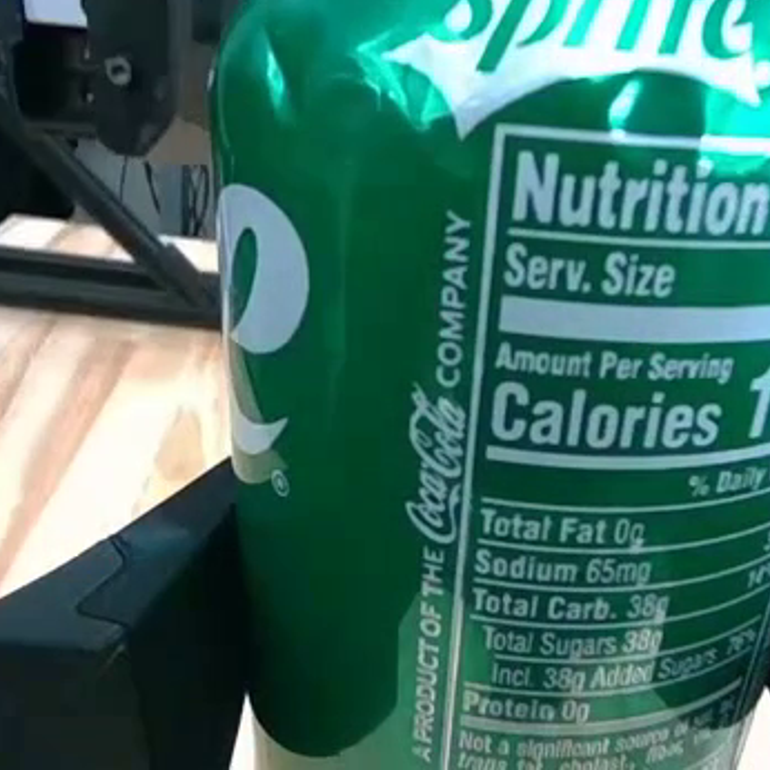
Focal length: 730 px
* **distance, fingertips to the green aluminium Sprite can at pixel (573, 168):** 2.6 in
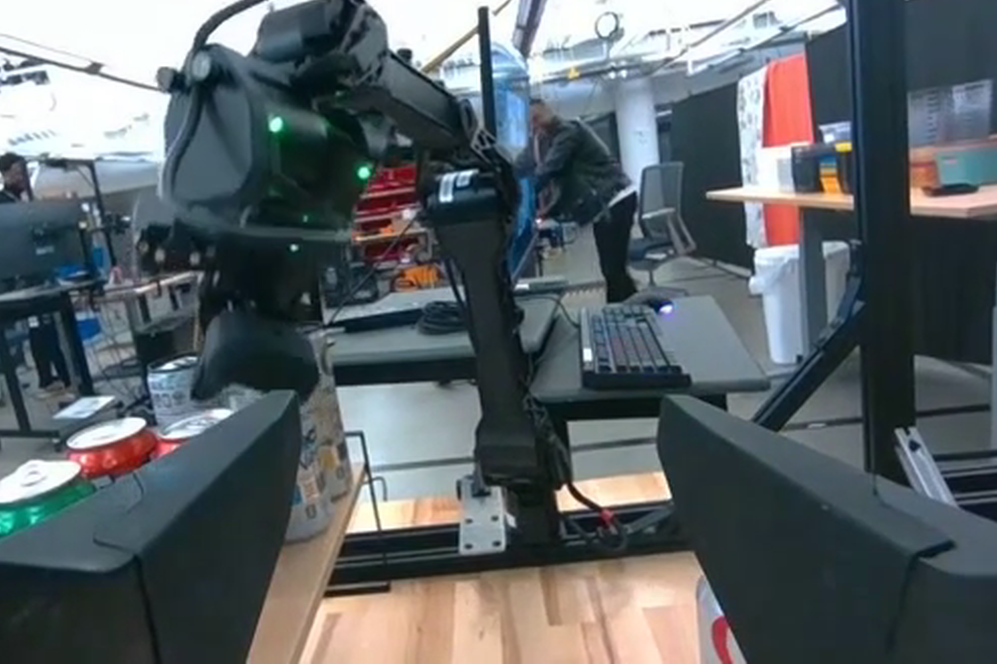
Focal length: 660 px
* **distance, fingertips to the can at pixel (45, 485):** 14.8 in
